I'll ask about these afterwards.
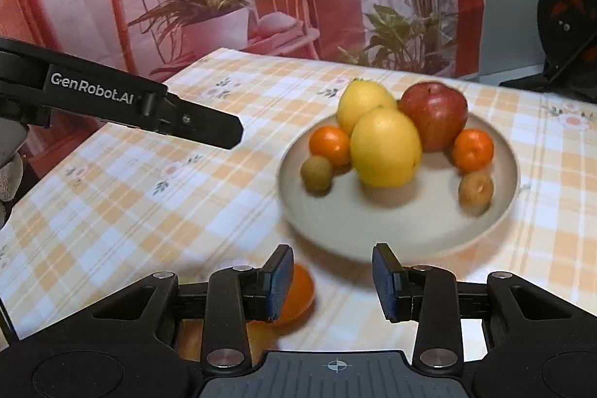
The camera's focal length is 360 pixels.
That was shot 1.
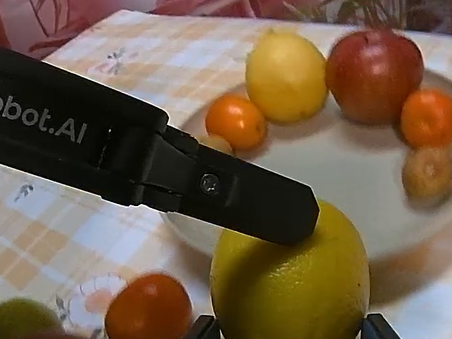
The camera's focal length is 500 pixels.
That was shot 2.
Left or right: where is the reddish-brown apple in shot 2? Right
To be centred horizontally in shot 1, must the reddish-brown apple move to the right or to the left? Left
